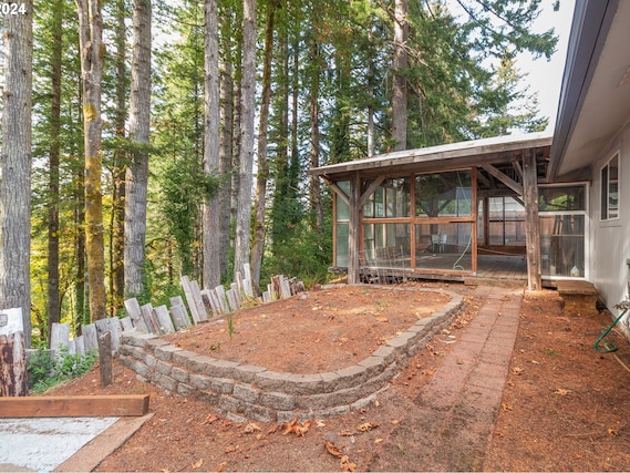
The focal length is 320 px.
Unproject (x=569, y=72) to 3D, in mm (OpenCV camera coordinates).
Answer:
(1919, -1233, 2346)

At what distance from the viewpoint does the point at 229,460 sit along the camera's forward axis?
2004 mm

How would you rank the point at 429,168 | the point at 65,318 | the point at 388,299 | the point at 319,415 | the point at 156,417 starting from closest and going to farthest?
the point at 319,415
the point at 156,417
the point at 388,299
the point at 429,168
the point at 65,318

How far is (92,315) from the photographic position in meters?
5.94

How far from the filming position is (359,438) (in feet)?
6.65

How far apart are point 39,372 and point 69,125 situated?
8.71 m

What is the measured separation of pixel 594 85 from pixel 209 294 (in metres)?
4.96

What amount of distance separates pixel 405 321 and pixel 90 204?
5660 millimetres

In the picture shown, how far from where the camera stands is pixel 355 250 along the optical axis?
7785mm

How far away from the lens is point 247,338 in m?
3.45

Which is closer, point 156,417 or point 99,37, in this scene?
point 156,417

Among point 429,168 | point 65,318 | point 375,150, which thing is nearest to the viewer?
point 429,168

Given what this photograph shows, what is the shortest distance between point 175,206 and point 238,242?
3474mm

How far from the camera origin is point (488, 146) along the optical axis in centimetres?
589

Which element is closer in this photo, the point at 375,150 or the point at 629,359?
the point at 629,359

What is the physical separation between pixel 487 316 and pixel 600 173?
320 centimetres

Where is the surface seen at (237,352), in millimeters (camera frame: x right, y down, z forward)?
(-714, 1081, 3050)

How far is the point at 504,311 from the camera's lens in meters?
4.64

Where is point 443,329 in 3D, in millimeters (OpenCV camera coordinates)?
(1595, 1149, 3932)

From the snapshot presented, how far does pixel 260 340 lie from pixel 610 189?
531cm

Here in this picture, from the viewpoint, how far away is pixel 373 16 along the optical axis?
12.1 meters

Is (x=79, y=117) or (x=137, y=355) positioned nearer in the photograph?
(x=137, y=355)

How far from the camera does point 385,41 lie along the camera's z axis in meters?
11.5
